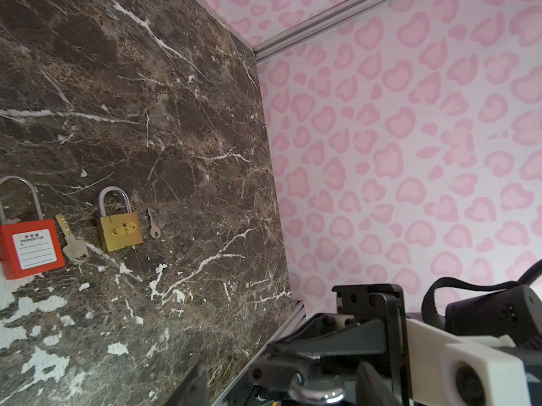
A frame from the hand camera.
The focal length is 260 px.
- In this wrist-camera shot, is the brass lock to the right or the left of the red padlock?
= right
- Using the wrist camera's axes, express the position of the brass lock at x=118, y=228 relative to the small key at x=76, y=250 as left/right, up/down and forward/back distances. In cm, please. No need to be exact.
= 3 right / 2 up / 3 forward
